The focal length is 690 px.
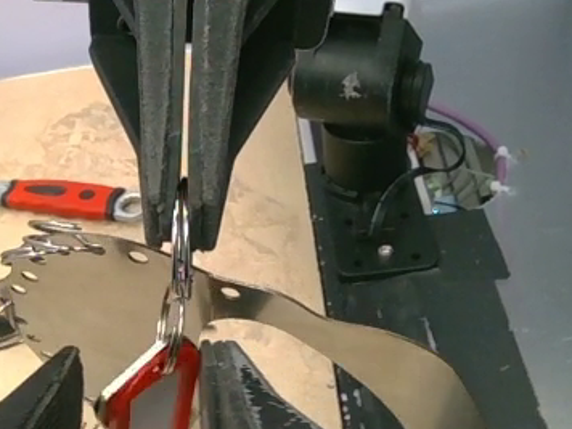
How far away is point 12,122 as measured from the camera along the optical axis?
0.674 m

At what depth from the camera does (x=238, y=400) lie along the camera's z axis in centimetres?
10.9

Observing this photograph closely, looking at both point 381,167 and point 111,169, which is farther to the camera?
point 111,169

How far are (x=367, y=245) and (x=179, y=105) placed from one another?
399 mm

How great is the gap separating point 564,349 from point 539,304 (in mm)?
35

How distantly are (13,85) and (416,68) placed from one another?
0.463 metres

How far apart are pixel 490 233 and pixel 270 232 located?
158mm

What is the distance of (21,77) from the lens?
730mm

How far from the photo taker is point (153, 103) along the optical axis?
119 millimetres

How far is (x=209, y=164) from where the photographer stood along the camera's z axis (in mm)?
119

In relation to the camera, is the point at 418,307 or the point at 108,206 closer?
the point at 418,307

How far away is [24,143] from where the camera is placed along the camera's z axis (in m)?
0.646

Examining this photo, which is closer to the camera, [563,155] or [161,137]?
[161,137]

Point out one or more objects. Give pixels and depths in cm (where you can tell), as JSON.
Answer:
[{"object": "red-handled adjustable wrench", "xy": [32, 193], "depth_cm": 57.2}, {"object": "keyring", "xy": [151, 415]}]

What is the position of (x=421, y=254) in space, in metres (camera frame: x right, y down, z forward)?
(0.093, 0.029, 0.501)

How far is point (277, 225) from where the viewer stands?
544mm

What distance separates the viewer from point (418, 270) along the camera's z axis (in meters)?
0.494

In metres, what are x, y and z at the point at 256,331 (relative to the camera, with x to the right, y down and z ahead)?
(-0.022, 0.081, 0.476)
